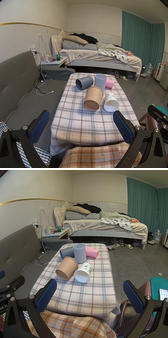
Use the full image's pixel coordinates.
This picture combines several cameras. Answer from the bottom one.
Measured from the camera, the light grey cup at x=79, y=253 sits behind the white printed cup at x=83, y=272 by 11 cm.
From the lens, the plaid-covered table at x=90, y=292 is about 30 cm away.
The z-distance from the camera to the pink cup at x=91, y=252 is 50 cm.
The depth of the brown paper cup at x=67, y=268 is 35 cm.
Along the camera's viewing axis, pixel x=68, y=306 is 25 cm out.
Relative to the camera, pixel x=85, y=227 sits at a depth of 164 cm.
The z-distance from the camera to the dark grey cup at x=67, y=252 is 50 cm.
The distance from the camera to pixel x=105, y=309 is 23 cm.
